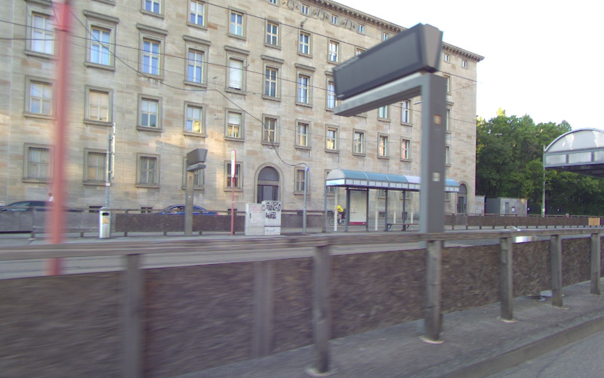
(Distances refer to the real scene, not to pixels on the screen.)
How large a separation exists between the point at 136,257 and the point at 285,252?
422 cm

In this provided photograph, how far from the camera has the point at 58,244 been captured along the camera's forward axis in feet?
32.8

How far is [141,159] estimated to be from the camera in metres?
26.2

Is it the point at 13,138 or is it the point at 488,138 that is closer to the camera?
the point at 13,138

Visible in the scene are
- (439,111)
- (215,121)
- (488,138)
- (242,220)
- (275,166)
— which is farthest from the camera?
(488,138)

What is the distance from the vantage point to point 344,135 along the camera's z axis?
35.9 meters

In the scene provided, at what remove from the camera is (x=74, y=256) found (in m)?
8.86

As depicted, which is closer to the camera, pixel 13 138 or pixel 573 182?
pixel 13 138

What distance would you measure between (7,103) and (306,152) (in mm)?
22360

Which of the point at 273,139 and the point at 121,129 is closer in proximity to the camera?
the point at 121,129

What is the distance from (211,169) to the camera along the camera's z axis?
28.7 metres

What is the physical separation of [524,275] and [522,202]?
56033 mm

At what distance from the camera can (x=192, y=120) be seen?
92.8ft

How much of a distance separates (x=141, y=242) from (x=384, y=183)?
38.1 feet

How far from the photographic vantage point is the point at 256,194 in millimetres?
36142

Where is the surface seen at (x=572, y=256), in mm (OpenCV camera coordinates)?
(4313, 1030, 5812)

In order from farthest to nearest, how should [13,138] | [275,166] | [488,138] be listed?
[488,138]
[275,166]
[13,138]

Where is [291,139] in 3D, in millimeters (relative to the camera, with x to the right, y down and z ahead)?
(-979, -4302, 32651)

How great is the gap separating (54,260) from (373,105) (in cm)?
799

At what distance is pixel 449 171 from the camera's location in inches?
1739

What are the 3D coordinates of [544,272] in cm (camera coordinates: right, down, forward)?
(345, 115, 517)

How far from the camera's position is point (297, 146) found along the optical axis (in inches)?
1294

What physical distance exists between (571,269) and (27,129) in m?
28.0
